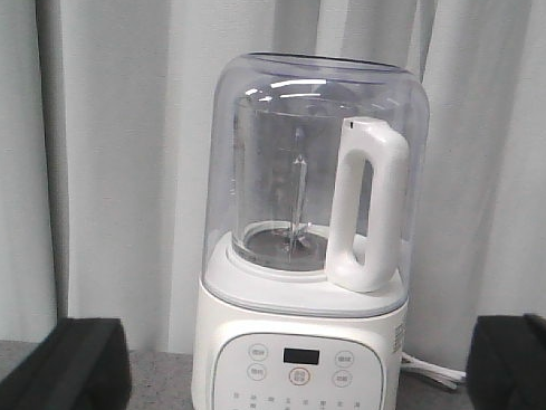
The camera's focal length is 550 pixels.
the point at 455,312 observed depth - 669 mm
the point at 60,360 or the point at 262,2 farther away - the point at 262,2
the point at 122,234 distance from viewpoint - 653 mm
